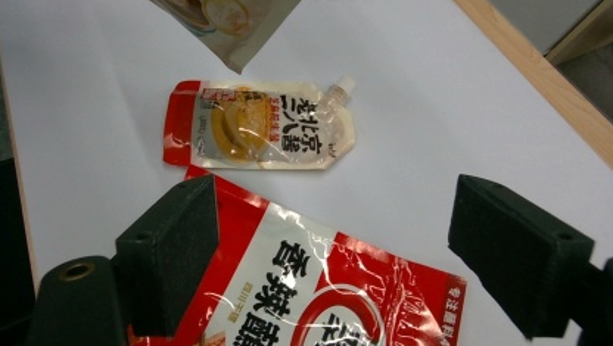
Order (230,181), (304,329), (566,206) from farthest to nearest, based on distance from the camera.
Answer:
(566,206)
(230,181)
(304,329)

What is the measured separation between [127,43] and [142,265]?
32.5 centimetres

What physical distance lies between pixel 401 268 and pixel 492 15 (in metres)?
0.41

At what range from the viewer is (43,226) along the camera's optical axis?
226 mm

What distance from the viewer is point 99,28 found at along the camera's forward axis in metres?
0.32

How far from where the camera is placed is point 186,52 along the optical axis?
31.8 cm

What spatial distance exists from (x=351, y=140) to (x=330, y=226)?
0.08m

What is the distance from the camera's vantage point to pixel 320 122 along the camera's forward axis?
0.949 feet

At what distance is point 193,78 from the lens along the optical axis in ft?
1.00

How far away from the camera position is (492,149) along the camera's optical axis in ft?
1.03

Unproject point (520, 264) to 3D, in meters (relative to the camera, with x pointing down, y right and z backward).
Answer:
(0.021, 0.049, -0.072)

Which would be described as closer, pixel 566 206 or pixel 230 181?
pixel 230 181

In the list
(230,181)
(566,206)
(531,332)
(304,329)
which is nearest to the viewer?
(531,332)

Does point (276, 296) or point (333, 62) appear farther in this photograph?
point (333, 62)

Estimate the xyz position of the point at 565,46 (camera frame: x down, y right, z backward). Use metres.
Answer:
(-0.477, 0.973, -1.190)

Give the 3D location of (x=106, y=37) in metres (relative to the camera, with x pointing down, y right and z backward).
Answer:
(-0.134, -0.197, -0.313)

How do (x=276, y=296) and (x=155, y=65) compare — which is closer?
(x=276, y=296)

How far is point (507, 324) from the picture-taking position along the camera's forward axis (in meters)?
0.24

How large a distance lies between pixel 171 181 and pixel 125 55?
14.7 centimetres

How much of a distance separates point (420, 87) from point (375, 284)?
0.21m

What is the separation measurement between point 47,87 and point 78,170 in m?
0.09

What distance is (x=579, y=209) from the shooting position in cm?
29.5

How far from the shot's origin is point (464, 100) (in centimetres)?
33.9
